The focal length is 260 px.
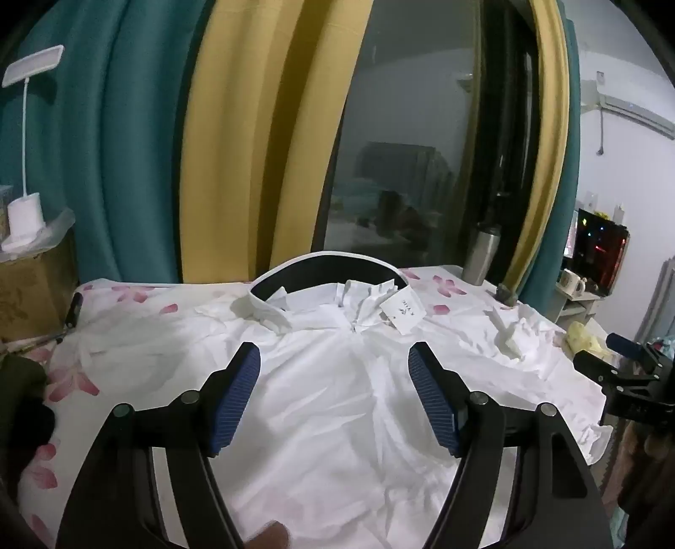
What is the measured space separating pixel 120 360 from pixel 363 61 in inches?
36.47

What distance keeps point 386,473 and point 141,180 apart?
507 millimetres

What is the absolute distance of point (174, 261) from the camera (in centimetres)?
42.2

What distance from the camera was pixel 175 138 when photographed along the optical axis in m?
0.332

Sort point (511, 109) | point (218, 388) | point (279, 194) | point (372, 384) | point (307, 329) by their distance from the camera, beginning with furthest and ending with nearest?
point (511, 109) > point (279, 194) > point (307, 329) > point (372, 384) > point (218, 388)

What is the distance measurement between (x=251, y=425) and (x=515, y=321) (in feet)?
1.800

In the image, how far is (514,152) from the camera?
836 millimetres

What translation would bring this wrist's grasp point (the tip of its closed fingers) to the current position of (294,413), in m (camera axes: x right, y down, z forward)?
(-0.041, 0.104, 0.106)

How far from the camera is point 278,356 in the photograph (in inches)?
12.14

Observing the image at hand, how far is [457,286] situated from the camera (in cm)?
60.3

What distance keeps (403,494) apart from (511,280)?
1.019m

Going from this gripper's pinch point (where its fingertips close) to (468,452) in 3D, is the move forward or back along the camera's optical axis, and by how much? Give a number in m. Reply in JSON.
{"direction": "back", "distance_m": 0.080}

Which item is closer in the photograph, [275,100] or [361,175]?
[275,100]

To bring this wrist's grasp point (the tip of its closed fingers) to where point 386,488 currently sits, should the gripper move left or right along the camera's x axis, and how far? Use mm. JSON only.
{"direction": "right", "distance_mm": 45}

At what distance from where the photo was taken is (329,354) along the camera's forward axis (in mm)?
328

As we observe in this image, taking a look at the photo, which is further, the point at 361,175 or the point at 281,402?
the point at 361,175

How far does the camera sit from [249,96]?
305mm

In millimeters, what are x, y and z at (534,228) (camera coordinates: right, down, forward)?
(790, -191, 801)

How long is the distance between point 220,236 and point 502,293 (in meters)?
0.636

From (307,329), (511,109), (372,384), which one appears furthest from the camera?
(511,109)

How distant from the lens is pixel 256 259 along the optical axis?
1.621ft

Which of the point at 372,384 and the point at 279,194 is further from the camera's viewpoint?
the point at 279,194

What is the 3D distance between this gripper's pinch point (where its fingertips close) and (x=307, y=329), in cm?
23.2

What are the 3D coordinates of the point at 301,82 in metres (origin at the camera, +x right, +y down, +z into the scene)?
(-0.057, -0.329, 0.351)

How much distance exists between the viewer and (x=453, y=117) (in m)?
0.902

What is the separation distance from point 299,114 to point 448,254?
102.6 cm

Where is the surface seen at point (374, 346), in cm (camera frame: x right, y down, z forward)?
(5.5, 9.8, 35.6)
